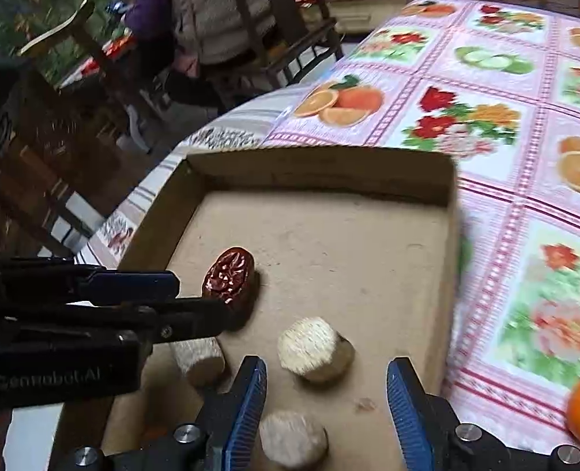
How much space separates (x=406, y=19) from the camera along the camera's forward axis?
39.1cm

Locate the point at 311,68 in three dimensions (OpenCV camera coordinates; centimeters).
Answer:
(6.8, -64.8, 127.0)

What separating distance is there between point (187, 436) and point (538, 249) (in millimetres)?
206

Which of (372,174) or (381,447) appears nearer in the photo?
(381,447)

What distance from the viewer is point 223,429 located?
77mm

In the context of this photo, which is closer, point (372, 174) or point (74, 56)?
point (372, 174)

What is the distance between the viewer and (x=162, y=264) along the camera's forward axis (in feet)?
0.86

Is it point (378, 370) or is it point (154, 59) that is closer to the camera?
point (378, 370)

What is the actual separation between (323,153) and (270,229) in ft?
0.21

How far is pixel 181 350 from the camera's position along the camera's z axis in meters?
0.18

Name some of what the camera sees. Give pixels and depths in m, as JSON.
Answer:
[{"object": "counter", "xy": [575, 201], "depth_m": 0.182}]

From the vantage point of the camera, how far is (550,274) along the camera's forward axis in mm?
164

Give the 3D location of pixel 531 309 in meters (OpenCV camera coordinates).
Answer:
(0.131, 0.038, 0.159)

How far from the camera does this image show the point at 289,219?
0.817 ft

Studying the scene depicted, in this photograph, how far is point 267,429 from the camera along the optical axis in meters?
0.15

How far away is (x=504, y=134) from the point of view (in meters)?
0.23

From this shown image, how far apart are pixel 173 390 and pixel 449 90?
0.33m

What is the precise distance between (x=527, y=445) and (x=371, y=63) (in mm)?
362
